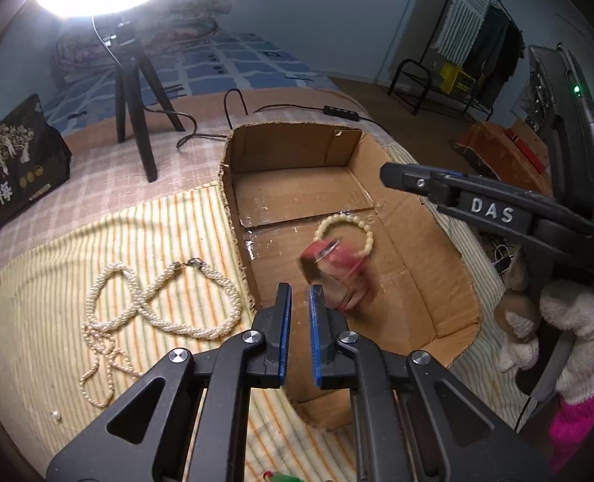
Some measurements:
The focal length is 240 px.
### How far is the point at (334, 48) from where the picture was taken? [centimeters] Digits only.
126.8

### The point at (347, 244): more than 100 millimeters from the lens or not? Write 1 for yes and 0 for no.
1

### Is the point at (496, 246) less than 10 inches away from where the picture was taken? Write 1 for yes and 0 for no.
0

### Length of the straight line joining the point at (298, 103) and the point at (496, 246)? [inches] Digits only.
39.5

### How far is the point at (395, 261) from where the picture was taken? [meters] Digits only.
0.234

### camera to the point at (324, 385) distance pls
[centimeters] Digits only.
7.0

